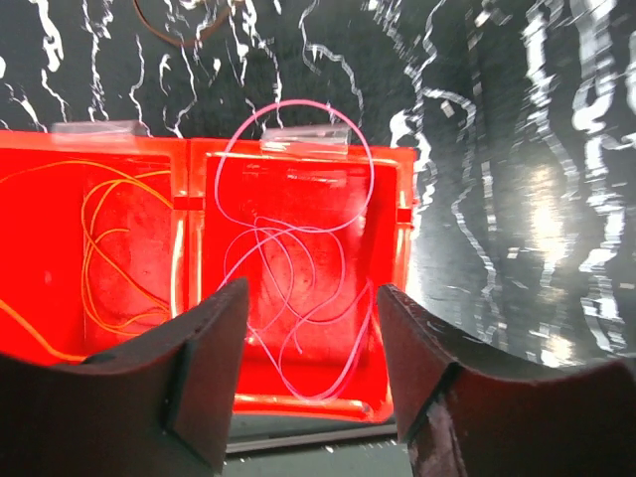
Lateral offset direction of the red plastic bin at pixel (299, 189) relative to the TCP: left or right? Confirmed: left.
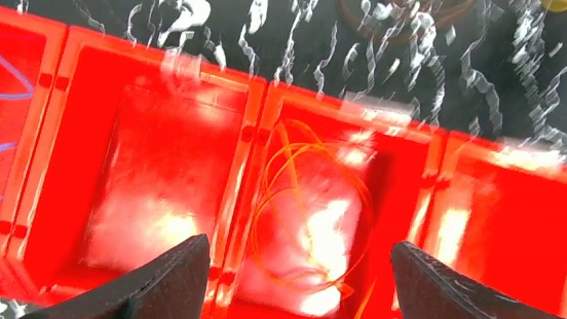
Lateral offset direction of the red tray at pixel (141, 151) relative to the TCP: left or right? Confirmed: left.
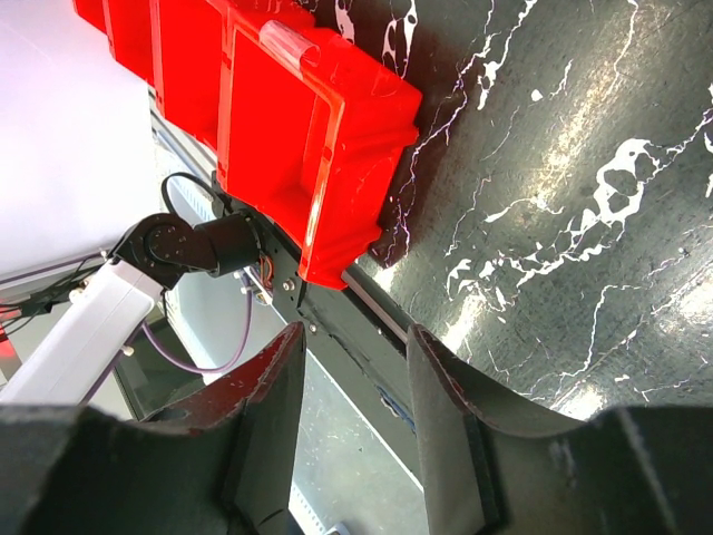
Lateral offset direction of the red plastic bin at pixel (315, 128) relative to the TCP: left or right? Confirmed: left.
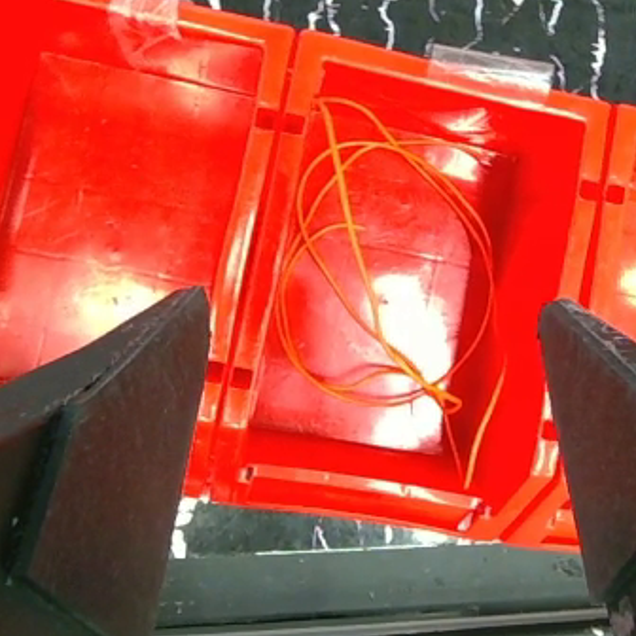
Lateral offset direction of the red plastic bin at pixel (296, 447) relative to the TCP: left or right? Confirmed: left.
